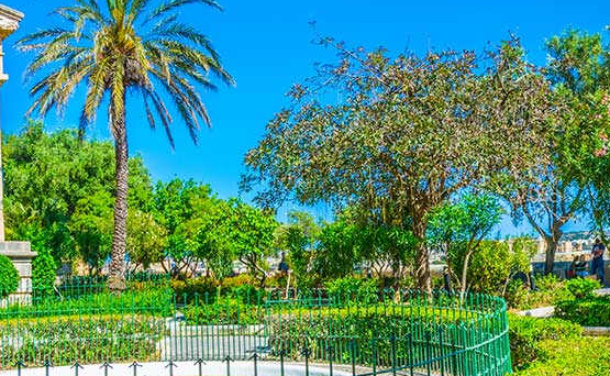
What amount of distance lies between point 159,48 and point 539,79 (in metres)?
12.1

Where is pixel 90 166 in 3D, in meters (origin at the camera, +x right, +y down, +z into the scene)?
(-13.20, -1.37, 50.55)

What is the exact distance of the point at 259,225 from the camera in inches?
1091

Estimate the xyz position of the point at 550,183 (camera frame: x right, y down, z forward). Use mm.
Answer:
(7013, -86, 25802)

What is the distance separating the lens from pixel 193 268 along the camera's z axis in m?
40.4

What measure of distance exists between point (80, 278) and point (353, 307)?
17350 mm

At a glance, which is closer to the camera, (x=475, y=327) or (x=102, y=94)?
(x=475, y=327)

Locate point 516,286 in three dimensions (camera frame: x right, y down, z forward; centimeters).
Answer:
(665, 319, 2791)

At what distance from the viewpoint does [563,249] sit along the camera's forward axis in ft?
163

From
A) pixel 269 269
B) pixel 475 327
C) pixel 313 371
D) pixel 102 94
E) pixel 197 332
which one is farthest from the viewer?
pixel 269 269

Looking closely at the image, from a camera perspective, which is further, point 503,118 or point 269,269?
point 269,269

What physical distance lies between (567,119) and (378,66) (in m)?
5.95

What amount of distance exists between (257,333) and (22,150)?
43948 mm

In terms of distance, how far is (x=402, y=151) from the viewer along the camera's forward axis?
69.4ft

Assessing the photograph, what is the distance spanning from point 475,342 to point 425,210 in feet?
43.2

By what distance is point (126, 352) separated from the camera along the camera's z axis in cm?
1529

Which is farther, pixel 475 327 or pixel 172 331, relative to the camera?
pixel 172 331

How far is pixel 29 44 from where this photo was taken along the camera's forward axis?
2725 cm

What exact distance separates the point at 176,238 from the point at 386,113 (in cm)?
1694

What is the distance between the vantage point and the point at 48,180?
49.1 m

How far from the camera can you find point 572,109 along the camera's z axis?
26.7 metres

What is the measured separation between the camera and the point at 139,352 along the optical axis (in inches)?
604

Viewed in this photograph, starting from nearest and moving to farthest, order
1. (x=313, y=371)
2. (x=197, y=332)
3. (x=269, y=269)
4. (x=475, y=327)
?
(x=475, y=327)
(x=313, y=371)
(x=197, y=332)
(x=269, y=269)
